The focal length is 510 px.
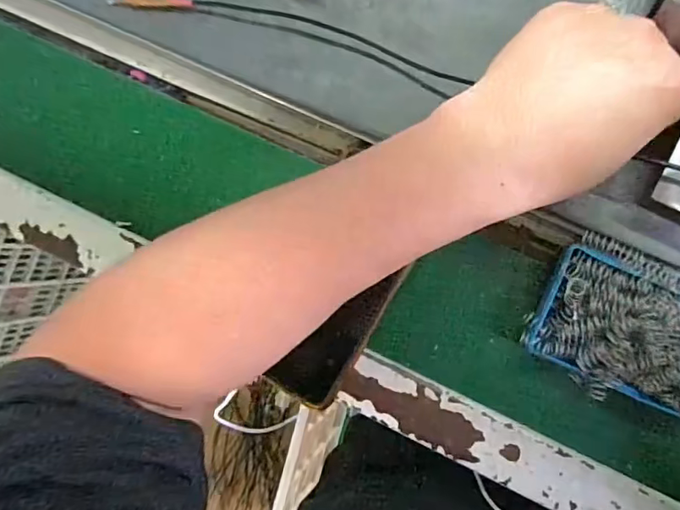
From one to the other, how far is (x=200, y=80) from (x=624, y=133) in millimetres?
299

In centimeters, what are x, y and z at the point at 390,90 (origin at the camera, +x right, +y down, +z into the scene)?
(3.2, -10.1, 31.0)

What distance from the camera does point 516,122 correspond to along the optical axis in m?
0.192

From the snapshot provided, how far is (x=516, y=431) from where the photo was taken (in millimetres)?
321

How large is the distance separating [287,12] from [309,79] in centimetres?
4.3

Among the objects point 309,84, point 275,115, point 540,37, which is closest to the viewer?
point 540,37

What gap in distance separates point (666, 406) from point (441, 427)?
0.138 metres

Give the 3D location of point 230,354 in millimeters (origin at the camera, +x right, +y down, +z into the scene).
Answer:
(-48, 46, 253)

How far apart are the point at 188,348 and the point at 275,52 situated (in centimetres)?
19.9

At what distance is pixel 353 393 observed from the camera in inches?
13.84

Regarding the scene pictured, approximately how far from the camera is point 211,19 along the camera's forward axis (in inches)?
13.74

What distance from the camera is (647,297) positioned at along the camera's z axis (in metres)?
0.262

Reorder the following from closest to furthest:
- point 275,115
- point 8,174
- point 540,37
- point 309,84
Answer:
point 540,37 → point 309,84 → point 275,115 → point 8,174

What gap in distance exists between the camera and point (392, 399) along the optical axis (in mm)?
345

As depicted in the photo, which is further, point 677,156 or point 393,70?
point 393,70

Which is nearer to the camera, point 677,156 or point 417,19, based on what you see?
point 677,156

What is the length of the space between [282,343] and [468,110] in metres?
0.143

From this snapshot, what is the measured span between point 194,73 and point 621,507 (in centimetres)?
40.8

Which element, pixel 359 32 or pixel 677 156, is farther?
pixel 359 32

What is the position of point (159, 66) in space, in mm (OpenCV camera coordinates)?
(-126, -137, 396)

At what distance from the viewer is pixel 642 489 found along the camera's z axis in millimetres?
298

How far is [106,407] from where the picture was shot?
231 millimetres

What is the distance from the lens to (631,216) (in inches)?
10.72
